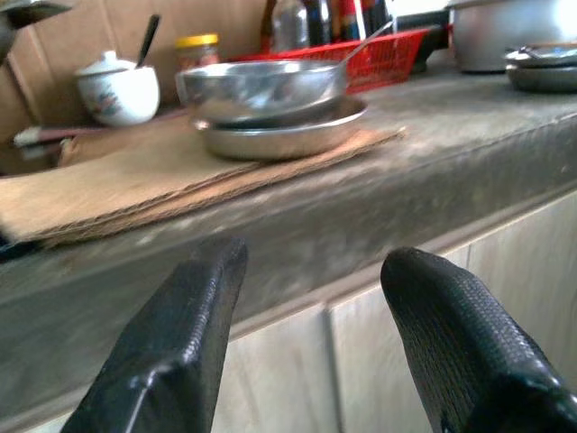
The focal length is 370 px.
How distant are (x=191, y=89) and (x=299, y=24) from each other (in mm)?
361

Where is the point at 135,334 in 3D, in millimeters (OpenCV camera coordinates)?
(-26, 20, 61)

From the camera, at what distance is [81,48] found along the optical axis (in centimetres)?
61.2

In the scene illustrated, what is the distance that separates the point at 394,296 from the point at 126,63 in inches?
23.98

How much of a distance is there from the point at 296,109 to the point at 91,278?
0.597ft

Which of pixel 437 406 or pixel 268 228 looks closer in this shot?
pixel 437 406

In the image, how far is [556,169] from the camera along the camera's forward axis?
0.37 metres

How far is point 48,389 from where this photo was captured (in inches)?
8.45

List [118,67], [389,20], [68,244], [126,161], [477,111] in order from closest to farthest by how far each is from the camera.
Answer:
[68,244] < [126,161] < [477,111] < [118,67] < [389,20]

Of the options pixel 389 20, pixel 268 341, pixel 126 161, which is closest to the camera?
pixel 268 341

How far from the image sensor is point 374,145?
0.30 metres

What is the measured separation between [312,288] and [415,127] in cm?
20.5

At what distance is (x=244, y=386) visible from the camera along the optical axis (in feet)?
0.93

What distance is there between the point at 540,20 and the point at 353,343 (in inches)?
23.22

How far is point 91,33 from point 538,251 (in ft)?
2.39

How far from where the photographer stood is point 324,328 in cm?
29.7

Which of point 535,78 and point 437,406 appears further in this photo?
point 535,78

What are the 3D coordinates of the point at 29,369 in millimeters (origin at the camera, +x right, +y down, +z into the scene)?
(-146, 87, 206)

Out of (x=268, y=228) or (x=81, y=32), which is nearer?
(x=268, y=228)

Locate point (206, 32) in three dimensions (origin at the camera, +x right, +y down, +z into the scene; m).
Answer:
(-0.157, -0.346, 0.691)

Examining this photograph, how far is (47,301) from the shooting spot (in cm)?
19.7

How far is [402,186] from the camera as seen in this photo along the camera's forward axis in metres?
0.28

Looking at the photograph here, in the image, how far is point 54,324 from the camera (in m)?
0.20
